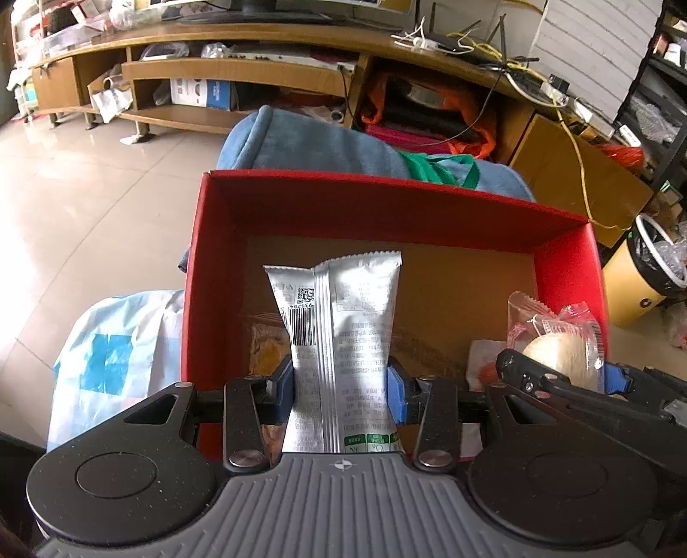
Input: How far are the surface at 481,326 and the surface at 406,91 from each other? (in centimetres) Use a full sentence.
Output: As the crow flies, the surface at 481,326 to the surface at 406,91 is 69 centimeters.
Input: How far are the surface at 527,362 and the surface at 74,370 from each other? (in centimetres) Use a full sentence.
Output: As the crow flies, the surface at 527,362 to the surface at 74,370 is 34 centimeters.
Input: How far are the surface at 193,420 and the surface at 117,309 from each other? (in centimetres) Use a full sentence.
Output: As the crow flies, the surface at 193,420 to the surface at 117,309 is 23 centimeters.
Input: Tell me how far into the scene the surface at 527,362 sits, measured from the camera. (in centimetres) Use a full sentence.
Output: The surface at 527,362 lies at roughly 14 centimeters from the camera.
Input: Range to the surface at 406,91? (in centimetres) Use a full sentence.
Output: In this image, the depth of the surface at 406,91 is roughly 68 centimeters.
